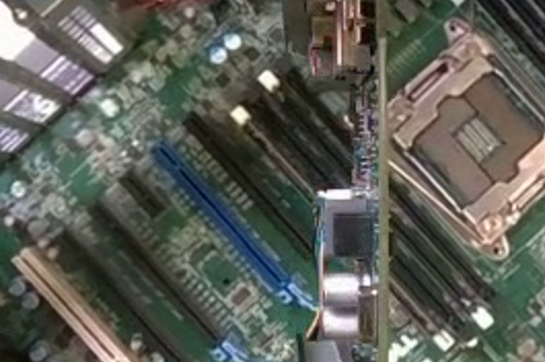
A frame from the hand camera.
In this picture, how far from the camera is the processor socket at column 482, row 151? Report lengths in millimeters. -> 388 mm
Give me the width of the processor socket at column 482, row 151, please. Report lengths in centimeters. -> 8.1 cm
